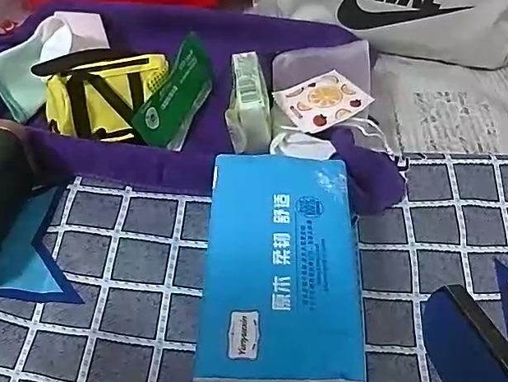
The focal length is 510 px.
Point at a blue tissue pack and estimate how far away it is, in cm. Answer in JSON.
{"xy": [282, 281], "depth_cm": 26.4}
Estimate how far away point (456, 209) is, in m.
0.355
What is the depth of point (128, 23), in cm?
53.1
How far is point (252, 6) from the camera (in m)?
0.587
